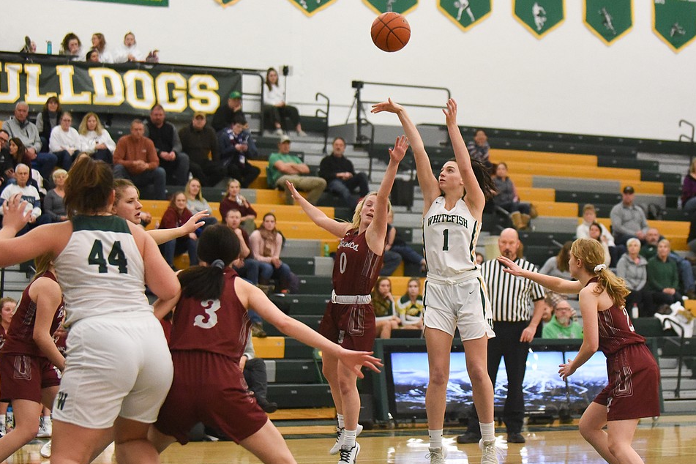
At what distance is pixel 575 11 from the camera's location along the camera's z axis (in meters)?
22.6

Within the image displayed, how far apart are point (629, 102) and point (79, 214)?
66.5 feet

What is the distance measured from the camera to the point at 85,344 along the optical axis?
13.6 ft

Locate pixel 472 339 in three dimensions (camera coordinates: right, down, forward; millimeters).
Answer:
(857, 738, 6966)

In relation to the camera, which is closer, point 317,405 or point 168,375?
point 168,375

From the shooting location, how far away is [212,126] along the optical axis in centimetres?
1708

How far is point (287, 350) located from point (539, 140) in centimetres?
1036

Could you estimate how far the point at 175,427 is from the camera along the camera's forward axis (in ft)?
14.7

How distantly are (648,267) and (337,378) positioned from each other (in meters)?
9.78

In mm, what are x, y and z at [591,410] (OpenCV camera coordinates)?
(1465, 1071, 6076)

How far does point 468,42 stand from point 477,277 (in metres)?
15.3

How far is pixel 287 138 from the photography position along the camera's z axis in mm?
16665

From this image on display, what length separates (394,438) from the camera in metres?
10.4

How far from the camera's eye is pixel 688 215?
1979cm

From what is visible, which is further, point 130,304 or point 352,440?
point 352,440

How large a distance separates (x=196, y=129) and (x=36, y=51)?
4066mm

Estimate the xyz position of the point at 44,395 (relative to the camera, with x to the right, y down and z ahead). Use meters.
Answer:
(-2.00, 1.08, 6.65)

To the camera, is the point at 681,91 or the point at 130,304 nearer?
the point at 130,304

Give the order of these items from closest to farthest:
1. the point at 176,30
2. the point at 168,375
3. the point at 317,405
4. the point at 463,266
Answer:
the point at 168,375, the point at 463,266, the point at 317,405, the point at 176,30

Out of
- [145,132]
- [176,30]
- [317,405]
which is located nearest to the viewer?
[317,405]

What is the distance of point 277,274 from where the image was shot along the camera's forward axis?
14041 mm

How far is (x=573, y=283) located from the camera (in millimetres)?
6515

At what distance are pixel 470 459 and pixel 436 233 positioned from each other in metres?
2.44
